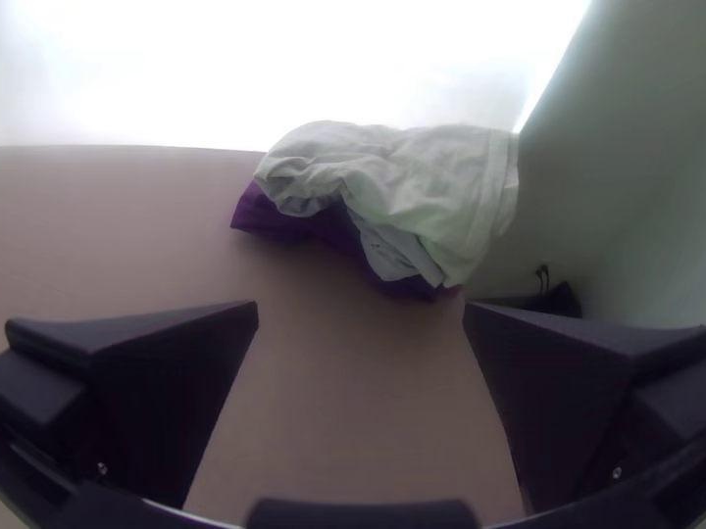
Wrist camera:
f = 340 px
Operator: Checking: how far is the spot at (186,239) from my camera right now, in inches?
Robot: 15.1 in
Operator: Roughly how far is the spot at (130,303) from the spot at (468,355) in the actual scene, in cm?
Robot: 39.6 cm
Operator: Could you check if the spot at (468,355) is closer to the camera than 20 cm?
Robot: Nope
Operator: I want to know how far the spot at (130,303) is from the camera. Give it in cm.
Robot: 31.5 cm
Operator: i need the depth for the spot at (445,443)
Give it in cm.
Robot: 31.4 cm
